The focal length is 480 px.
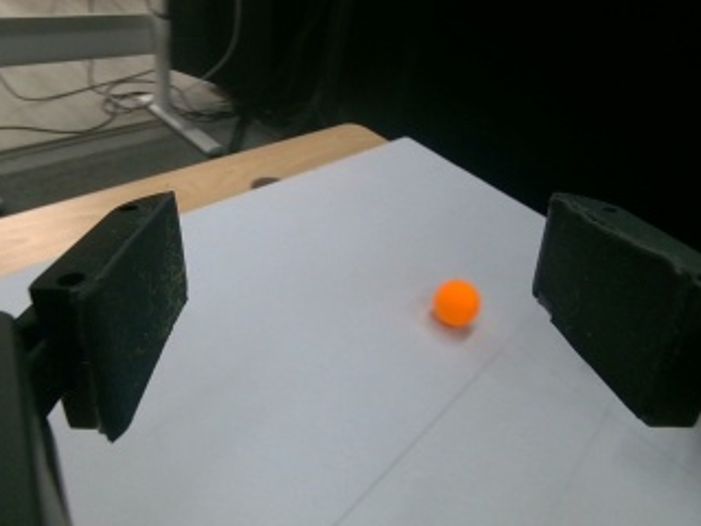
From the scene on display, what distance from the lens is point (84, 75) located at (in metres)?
2.168

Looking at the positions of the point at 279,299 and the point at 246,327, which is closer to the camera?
the point at 246,327

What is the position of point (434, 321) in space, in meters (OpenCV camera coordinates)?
(0.075, 0.052, 0.430)

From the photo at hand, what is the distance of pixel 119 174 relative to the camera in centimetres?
165.5

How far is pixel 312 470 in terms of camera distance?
0.972 feet

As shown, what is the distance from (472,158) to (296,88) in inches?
31.88

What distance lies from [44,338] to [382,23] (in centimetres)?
162.1

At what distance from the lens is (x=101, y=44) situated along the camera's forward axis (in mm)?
1690

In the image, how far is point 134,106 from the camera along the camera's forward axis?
2037mm

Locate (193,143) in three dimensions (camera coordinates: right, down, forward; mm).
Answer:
(-634, -483, 1893)

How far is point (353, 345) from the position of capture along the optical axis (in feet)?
1.259

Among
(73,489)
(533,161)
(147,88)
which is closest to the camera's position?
(73,489)

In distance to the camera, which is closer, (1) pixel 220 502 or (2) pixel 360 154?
(1) pixel 220 502

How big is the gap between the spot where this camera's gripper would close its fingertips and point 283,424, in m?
0.241

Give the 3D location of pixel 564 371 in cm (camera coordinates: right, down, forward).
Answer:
(18.5, 9.4, 41.9)

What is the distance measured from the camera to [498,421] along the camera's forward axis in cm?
36.1

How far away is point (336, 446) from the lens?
314mm

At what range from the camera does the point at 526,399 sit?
1.261 ft

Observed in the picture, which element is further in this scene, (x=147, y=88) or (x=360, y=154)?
(x=147, y=88)

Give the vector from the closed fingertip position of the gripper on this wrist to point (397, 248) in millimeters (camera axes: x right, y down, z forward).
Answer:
(49, -10, 394)

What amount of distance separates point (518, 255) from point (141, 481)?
0.439 m

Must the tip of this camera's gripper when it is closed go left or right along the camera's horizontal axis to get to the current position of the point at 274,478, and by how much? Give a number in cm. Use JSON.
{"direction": "left", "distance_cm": 4.6}

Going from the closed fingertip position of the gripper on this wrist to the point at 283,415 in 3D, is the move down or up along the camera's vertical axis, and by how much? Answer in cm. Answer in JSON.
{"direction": "down", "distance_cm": 10.8}

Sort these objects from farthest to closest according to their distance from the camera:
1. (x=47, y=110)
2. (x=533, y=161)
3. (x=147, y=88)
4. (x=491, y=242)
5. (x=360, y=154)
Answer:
(x=147, y=88) → (x=47, y=110) → (x=533, y=161) → (x=360, y=154) → (x=491, y=242)

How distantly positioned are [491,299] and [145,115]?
6.451 ft

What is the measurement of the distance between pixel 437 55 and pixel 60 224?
1.237 m

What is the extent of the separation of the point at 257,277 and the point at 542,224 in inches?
15.32
